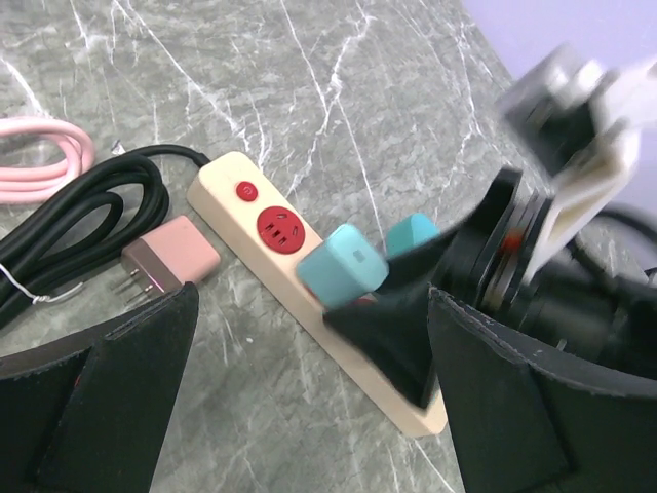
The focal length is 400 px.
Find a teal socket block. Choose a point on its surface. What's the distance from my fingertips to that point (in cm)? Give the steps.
Where the fingertips would meet: pixel (311, 297), depth: about 14.9 cm
Teal socket block: pixel (345, 267), depth: about 24.6 cm
Forward = object depth - fingertip depth = 24.6 - 14.9 = 9.7 cm
Right of the fingertips: about 1.7 cm
Down from the fingertips: about -0.6 cm
Straight-line distance = sqrt(forward^2 + right^2 + down^2) = sqrt(9.7^2 + 1.7^2 + (-0.6)^2) = 9.9 cm
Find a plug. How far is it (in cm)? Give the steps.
Pixel: (171, 256)
Edges: (117, 288), (206, 239)
Apparent size = sqrt((206 - 117)^2 + (288 - 239)^2) = 102 px
True size: about 6.1 cm
Depth = focal length * true size / apparent size = 400 * 6.1 / 102 = 23.9 cm
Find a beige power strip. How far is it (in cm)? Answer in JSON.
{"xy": [229, 194], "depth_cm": 27.0}
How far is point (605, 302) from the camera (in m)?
0.165
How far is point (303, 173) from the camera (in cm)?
35.0
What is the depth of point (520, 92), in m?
0.139
